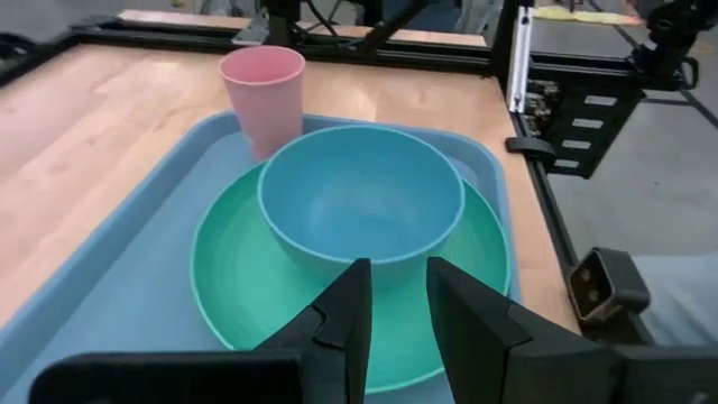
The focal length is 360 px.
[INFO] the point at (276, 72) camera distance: 38.4 cm
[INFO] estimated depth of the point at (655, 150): 193.3 cm
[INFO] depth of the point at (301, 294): 29.1 cm
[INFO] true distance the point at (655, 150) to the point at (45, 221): 248.5 cm
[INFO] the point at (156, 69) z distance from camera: 58.2 cm
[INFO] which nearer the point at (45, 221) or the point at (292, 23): The point at (45, 221)
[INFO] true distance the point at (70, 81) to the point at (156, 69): 12.1 cm
